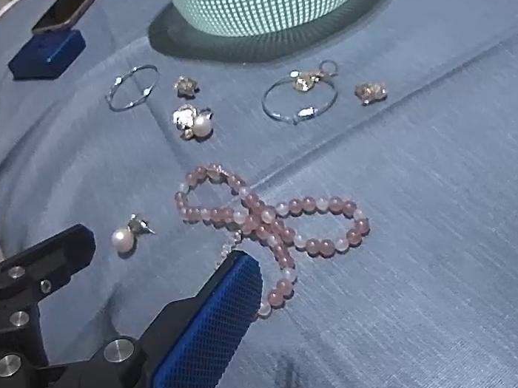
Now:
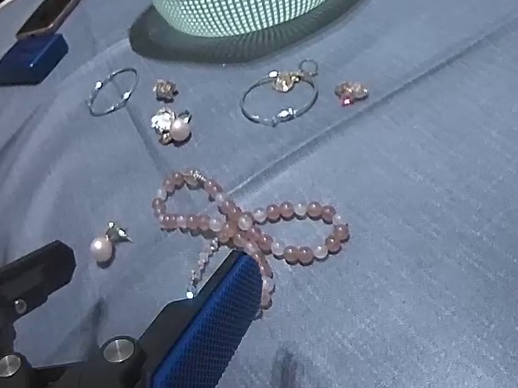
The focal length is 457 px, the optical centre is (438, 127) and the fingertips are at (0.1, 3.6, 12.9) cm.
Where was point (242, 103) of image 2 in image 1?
[263, 102]
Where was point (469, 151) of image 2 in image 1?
[485, 153]
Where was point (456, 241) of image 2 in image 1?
[473, 237]
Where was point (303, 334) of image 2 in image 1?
[325, 323]
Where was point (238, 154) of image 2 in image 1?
[260, 151]
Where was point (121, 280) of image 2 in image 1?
[143, 270]
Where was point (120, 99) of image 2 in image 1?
[141, 95]
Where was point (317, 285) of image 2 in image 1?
[339, 277]
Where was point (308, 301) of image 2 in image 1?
[330, 292]
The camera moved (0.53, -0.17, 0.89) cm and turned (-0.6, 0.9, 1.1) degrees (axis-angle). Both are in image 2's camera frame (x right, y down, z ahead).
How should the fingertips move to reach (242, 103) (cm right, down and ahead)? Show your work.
In image 1: (263, 102)
Lens distortion: too large to triangulate
Depth ≈ 23.9 cm
Right of the camera ≈ -11.0 cm
Down from the camera ≈ -1.3 cm
From the fingertips = (right, down, depth) − fingertips = (-11.0, -1.3, 23.9) − (0.1, 3.6, 12.9) = (-11.1, -4.9, 11.0) cm
Between the fingers? no
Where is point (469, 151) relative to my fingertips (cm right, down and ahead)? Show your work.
In image 1: (485, 153)
Lens distortion: small
Without the rotation = (485, 153) rotated by (0.6, -0.9, -1.1) degrees = (478, 147)
Shift in x = 478 − 469 = 9 px, too small to triangulate
Depth ≈ 21.4 cm
Right of the camera = (x − centre x) × depth ÷ focal length = (469 − 438) × 21.4 ÷ 457 = 1.5 cm
Down from the camera = (y − centre y) × depth ÷ focal length = (151 − 127) × 21.4 ÷ 457 = 1.1 cm
From the fingertips = (right, down, depth) − fingertips = (1.5, 1.1, 21.4) − (0.1, 3.6, 12.9) = (1.4, -2.5, 8.5) cm
Between the fingers? no
